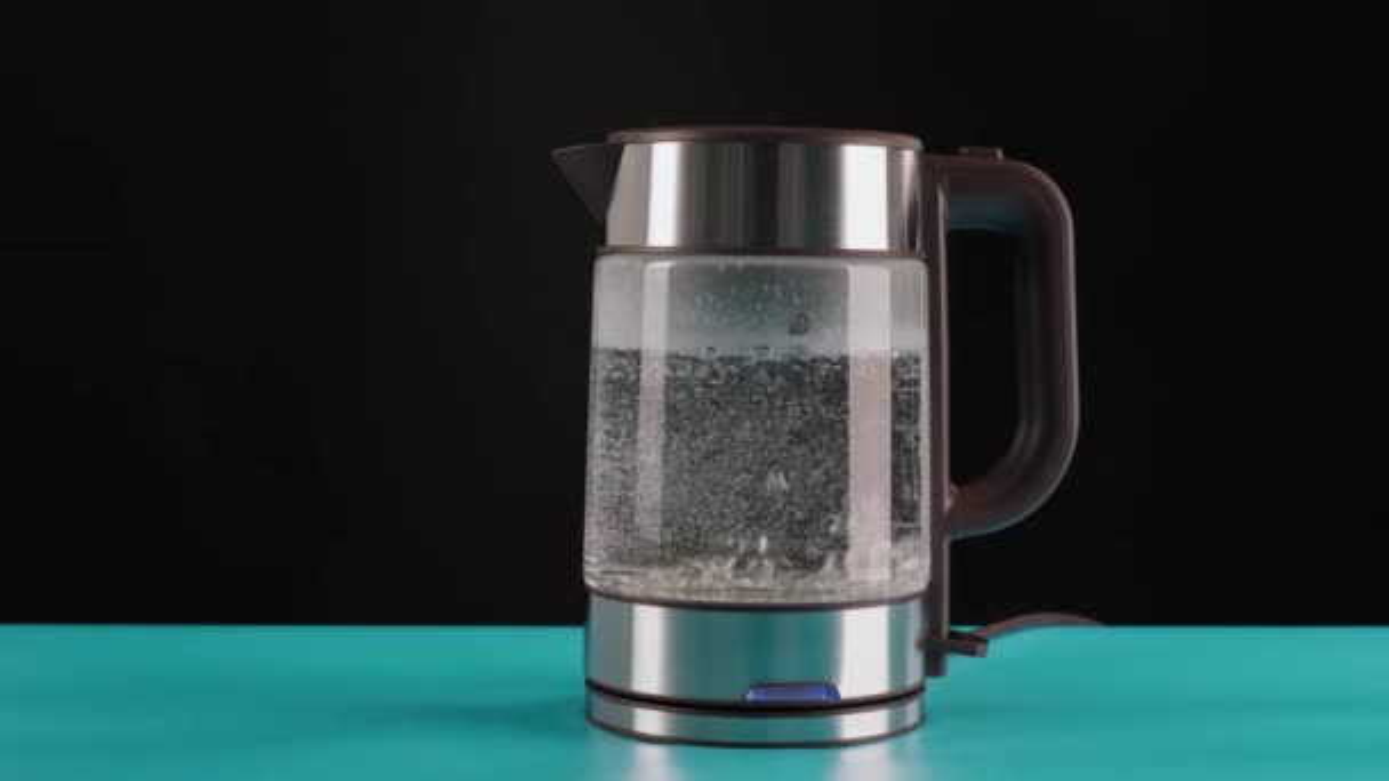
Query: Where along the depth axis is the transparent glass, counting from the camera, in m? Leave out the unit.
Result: 1.26
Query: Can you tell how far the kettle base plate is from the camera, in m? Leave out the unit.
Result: 1.26
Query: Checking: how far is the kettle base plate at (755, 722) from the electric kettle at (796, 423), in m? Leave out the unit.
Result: 0.12
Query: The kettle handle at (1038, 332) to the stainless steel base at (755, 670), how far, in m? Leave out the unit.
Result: 0.19
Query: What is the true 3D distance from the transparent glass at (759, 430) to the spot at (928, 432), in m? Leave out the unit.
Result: 0.09
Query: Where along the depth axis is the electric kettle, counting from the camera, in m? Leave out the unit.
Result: 1.26
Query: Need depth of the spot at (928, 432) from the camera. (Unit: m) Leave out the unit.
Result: 1.31
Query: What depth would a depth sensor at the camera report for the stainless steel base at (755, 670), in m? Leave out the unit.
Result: 1.26
